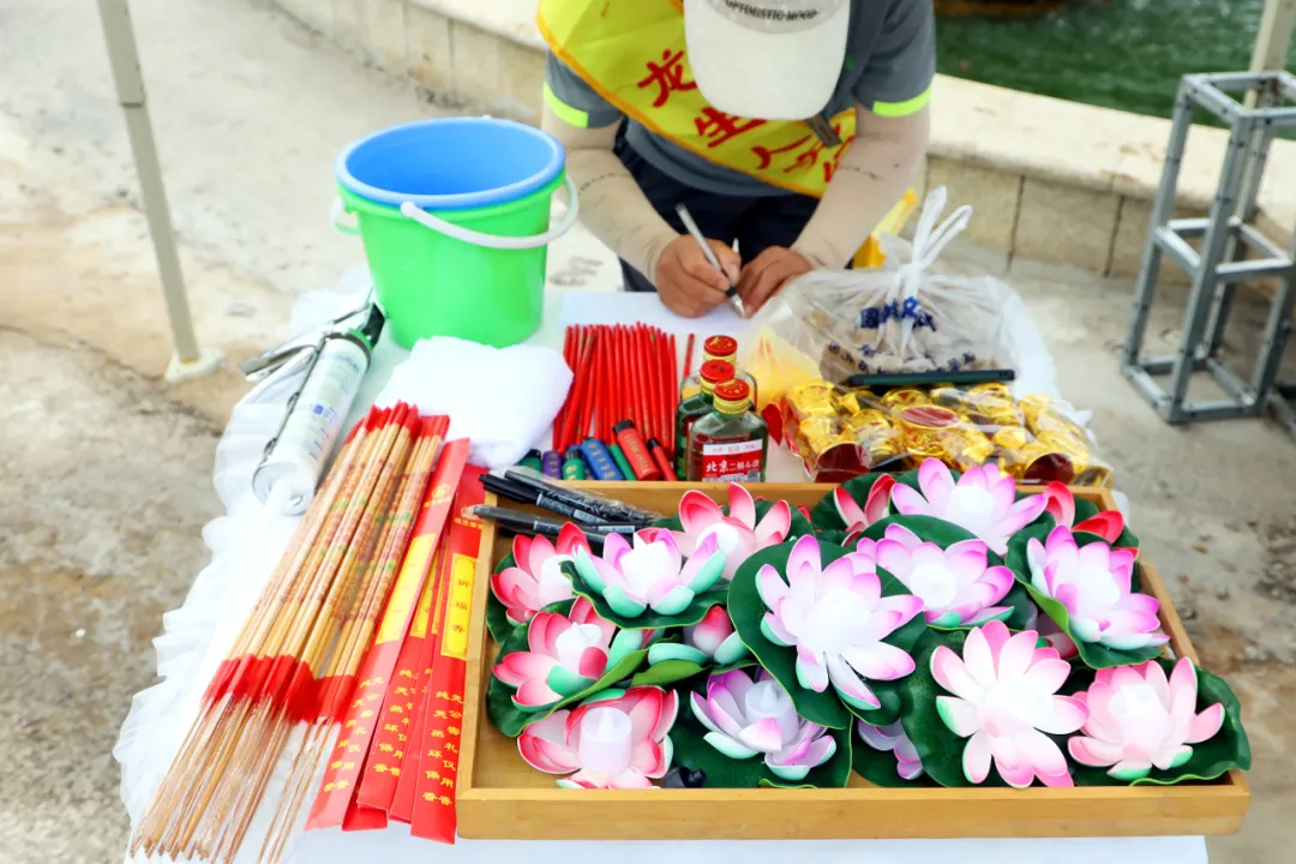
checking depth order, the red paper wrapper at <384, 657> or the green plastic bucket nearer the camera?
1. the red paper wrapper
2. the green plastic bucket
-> 1
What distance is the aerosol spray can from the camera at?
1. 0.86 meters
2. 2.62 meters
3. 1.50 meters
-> 3
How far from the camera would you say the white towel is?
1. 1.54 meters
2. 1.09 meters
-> 1
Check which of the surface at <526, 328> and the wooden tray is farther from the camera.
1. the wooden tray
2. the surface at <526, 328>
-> 2
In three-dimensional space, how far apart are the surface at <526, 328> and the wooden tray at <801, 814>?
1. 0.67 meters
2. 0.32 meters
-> 1
